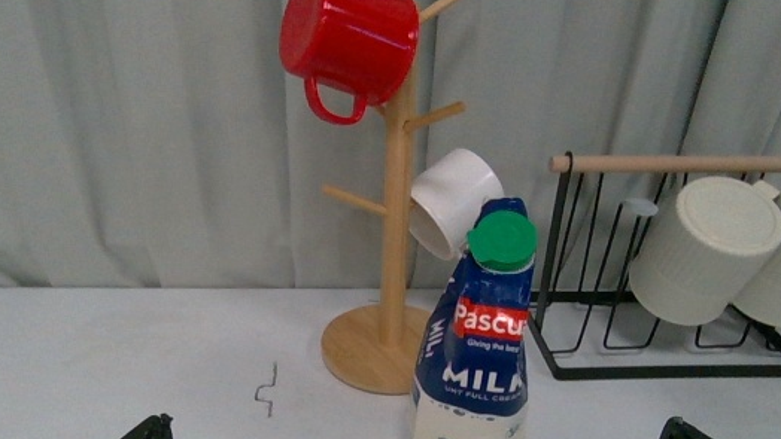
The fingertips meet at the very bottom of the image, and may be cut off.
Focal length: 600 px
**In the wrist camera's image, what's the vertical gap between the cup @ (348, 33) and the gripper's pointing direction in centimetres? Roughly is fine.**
up: 3

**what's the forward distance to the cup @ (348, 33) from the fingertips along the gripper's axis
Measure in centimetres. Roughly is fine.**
32

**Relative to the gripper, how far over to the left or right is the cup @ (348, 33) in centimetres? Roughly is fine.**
left: 1

